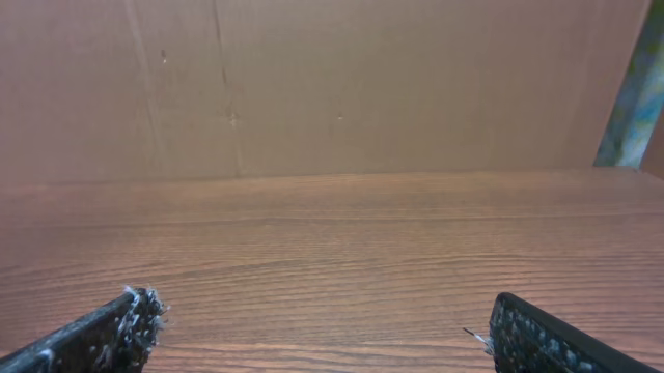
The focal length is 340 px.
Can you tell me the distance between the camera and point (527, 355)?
8.1 cm

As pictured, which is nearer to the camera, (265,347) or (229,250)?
(265,347)

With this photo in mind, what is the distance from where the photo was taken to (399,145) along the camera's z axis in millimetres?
612

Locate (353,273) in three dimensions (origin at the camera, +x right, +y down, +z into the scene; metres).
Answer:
(0.027, 0.100, 0.383)

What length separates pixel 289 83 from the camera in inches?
22.54

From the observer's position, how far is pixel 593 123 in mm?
584

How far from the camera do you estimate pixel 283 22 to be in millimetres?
534

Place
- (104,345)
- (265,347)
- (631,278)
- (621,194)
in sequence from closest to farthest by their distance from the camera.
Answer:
1. (104,345)
2. (265,347)
3. (631,278)
4. (621,194)

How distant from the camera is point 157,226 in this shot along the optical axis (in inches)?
19.53

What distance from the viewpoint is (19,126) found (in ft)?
2.016

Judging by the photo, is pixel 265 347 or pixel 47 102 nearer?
pixel 265 347

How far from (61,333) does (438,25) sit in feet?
1.926

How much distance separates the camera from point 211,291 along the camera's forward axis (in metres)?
0.365

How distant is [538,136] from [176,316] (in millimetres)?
627

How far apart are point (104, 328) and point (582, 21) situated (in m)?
0.691

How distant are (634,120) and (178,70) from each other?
0.794 metres

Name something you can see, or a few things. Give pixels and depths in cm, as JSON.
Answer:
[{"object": "brown wall", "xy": [332, 83], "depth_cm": 57.1}]

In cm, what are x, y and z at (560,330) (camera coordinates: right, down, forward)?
(4.9, 3.1, 7.1)
